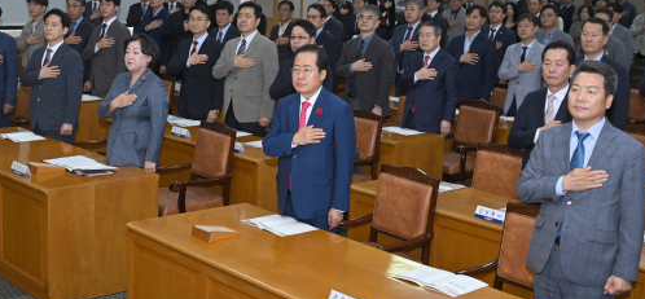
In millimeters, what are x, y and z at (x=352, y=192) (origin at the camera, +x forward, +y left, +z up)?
(4545, -181, -255)

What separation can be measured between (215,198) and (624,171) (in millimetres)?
2819

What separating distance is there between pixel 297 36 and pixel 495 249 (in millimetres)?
2291

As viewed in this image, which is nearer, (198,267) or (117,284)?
(198,267)

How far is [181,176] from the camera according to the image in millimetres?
5682

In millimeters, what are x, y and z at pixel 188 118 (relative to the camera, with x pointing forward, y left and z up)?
(6610, 1173, 272)

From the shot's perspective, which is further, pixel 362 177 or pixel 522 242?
pixel 362 177

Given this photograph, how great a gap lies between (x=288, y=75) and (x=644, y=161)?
3380 millimetres

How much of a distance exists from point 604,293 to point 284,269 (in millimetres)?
1166

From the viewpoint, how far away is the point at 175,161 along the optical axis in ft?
19.0

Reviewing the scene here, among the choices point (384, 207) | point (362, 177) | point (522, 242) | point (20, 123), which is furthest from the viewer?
point (20, 123)

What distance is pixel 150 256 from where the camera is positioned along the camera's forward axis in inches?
130

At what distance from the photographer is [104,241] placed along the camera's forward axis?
4168mm

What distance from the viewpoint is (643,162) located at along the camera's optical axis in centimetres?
270

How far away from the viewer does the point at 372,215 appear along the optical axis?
4037mm

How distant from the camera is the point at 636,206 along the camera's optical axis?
8.81 feet

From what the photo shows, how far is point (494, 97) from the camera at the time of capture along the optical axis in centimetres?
756

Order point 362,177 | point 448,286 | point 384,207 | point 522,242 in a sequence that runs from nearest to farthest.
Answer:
point 448,286, point 522,242, point 384,207, point 362,177

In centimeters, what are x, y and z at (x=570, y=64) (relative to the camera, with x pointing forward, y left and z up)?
(415, -135, 46)

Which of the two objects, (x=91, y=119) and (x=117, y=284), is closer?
(x=117, y=284)

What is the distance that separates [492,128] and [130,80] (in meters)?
2.90

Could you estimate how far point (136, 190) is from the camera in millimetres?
4249

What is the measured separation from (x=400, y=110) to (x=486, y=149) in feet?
6.84
